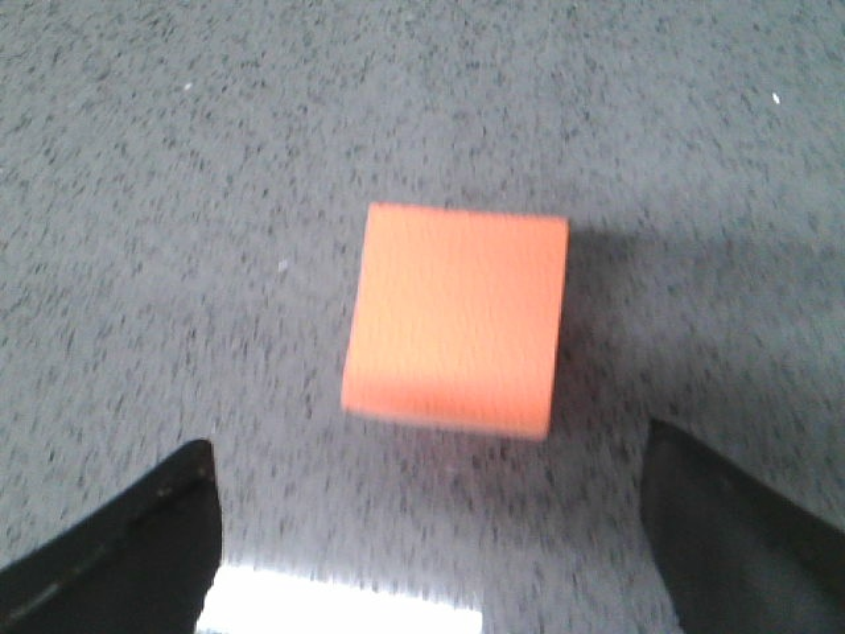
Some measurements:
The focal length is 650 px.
State the lateral offset of the orange cube seen at <456, 324> with respect to the gripper tips. Give it in cm. Format: JSON Use signs: + is right.

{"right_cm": 0.7}

What advance is still needed to bring the fingertips level with the orange cube seen at <456, 324>, in cm? Format: JSON

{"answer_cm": 7.8}

